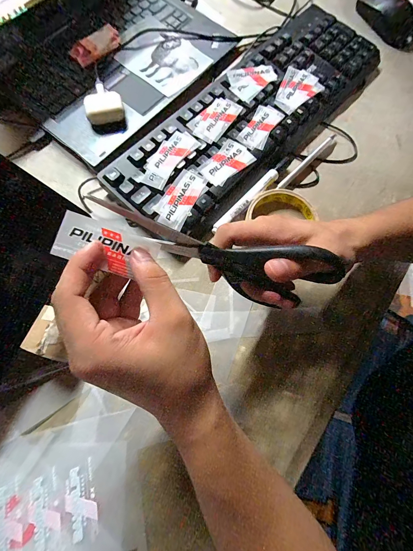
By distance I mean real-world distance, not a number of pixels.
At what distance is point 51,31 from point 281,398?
595 millimetres

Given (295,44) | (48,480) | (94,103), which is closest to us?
(48,480)

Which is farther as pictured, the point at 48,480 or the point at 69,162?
the point at 69,162

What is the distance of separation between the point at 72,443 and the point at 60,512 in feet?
0.175

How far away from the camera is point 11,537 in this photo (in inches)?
9.42

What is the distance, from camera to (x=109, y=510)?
0.817ft

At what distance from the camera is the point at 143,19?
0.440 m

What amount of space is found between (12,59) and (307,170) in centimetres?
45.4

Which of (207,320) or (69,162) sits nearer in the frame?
(207,320)

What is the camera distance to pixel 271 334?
12.28 inches

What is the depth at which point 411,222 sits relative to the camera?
270mm

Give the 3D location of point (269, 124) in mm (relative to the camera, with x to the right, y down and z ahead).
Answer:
(84, -199, 362)

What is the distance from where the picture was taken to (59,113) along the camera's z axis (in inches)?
14.94

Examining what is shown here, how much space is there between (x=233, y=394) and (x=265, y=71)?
42.5 cm

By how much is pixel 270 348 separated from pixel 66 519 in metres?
0.246

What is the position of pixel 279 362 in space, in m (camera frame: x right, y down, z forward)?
(0.081, 0.097, 0.304)

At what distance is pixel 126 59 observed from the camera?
16.16 inches

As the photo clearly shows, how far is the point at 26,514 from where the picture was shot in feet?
0.801

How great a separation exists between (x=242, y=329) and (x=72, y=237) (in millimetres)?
203

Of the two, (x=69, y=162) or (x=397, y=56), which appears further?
(x=397, y=56)

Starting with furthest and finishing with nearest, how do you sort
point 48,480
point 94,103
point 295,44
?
point 295,44, point 94,103, point 48,480

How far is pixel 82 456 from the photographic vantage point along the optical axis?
26.1cm

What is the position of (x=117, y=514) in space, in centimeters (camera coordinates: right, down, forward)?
(-8.0, 21.6, 24.9)
